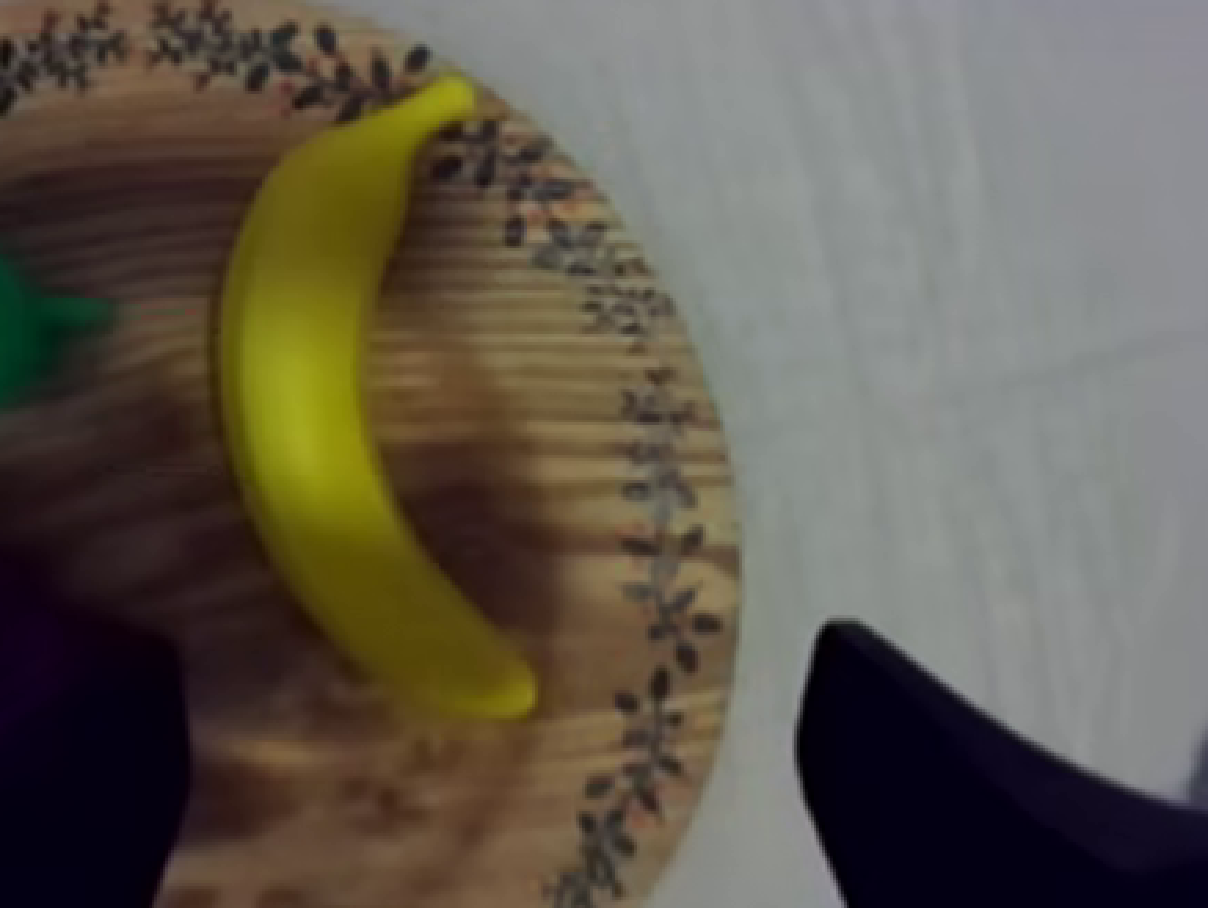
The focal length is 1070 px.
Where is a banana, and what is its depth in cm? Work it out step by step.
Position in the image: (390, 605)
Edges: (336, 128), (394, 688)
Size in pixels = √((394 - 336)² + (688 - 128)²) = 563 px
True size ≈ 13.7 cm
Depth = focal length · true size / size in pixels = 1070 · 13.7 / 563 = 26.0 cm
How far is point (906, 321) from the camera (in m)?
0.310
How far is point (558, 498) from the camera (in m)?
0.285
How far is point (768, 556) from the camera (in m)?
0.302
